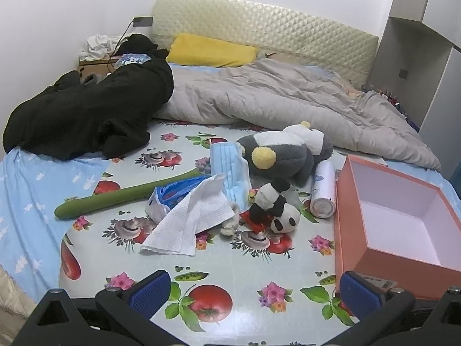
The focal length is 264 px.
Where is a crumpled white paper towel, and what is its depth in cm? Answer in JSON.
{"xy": [190, 220], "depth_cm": 48.9}
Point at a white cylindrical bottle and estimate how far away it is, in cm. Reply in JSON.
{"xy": [323, 192], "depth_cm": 61.1}
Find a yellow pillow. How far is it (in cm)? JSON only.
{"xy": [211, 50], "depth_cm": 165.7}
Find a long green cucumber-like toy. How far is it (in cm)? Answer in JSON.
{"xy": [123, 197], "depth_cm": 52.0}
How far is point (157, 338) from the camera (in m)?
0.06
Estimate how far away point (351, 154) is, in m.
0.94
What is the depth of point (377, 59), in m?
1.86
